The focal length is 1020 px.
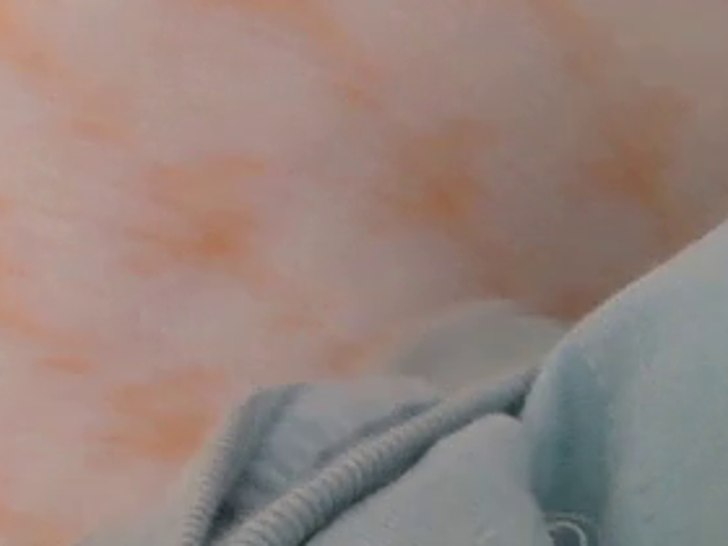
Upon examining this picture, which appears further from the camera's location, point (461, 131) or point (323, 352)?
point (323, 352)

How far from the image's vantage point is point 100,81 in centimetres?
30.8

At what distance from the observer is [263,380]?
1.365 feet

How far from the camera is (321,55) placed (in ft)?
1.128

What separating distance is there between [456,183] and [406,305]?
57 millimetres

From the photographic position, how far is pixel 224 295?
38.1 cm

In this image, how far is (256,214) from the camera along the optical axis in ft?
1.202

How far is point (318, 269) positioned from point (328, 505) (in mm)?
314

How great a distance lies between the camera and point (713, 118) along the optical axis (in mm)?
460

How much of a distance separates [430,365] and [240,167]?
141 mm

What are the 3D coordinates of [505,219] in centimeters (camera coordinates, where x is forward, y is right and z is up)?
(43.3, 5.6, 2.1)

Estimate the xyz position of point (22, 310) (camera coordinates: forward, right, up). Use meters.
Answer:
(0.338, -0.118, -0.013)

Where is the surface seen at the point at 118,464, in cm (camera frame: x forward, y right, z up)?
(40.1, -10.0, -7.8)

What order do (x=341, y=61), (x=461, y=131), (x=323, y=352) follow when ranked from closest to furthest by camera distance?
(x=341, y=61) → (x=461, y=131) → (x=323, y=352)

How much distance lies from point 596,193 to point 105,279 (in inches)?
8.46

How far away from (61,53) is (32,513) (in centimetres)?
19.5

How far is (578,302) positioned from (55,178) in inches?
10.34

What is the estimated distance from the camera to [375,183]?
0.387 meters

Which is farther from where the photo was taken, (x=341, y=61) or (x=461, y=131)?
(x=461, y=131)

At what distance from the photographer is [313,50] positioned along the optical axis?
34.1cm

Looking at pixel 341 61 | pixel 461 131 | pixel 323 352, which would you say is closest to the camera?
pixel 341 61

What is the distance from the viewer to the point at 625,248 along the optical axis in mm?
482
